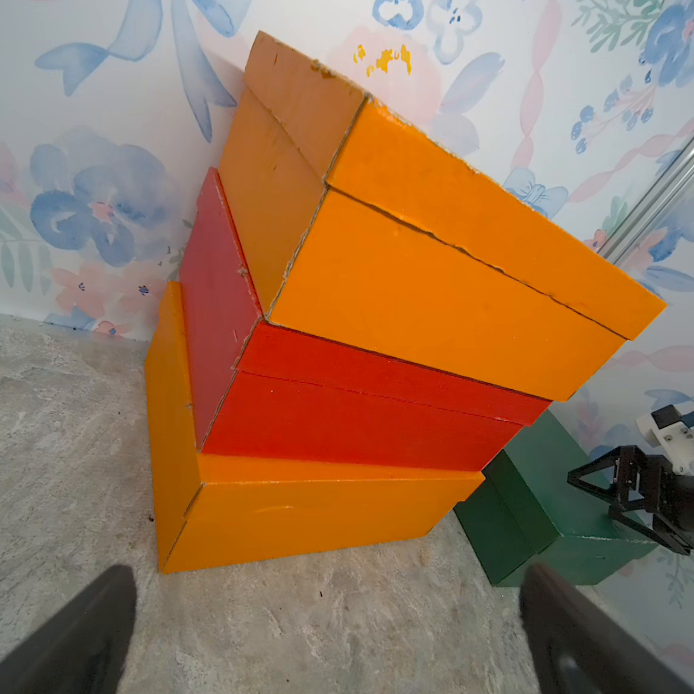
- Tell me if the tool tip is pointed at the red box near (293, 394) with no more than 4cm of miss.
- No
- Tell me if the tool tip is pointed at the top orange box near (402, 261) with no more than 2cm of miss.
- No
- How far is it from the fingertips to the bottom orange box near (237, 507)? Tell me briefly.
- The fingertips are 23.5cm from the bottom orange box near (237, 507).
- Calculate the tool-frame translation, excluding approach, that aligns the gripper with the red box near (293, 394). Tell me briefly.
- Move the gripper 2.7cm left and 6.5cm down.
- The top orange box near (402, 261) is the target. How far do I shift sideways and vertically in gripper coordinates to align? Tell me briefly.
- Move 4.0cm right and 2.6cm up.
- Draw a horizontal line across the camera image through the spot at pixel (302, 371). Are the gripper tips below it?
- Yes.
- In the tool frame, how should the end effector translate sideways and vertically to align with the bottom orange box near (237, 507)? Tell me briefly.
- It's 7.2cm left and 15.2cm down.
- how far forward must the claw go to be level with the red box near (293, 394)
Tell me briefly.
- 17.6cm from the fingertips.
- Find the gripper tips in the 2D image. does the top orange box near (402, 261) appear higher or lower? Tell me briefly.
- In the 2D image, the top orange box near (402, 261) appears higher than the gripper tips.
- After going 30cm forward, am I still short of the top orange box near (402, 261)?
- No
